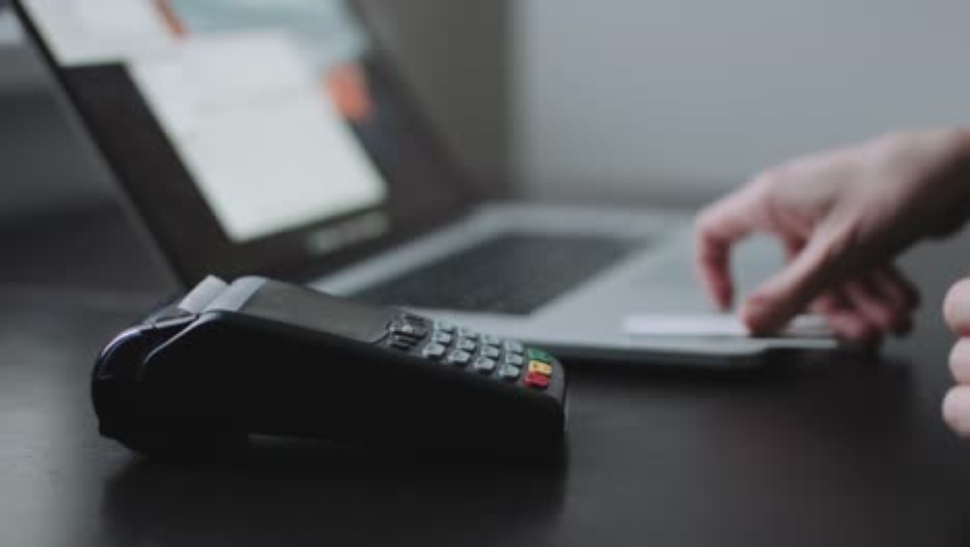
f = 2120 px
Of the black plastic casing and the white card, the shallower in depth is the black plastic casing.
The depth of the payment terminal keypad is thirty inches.
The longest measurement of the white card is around three inches.
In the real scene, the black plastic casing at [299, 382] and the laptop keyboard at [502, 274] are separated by twelve inches, point to point.
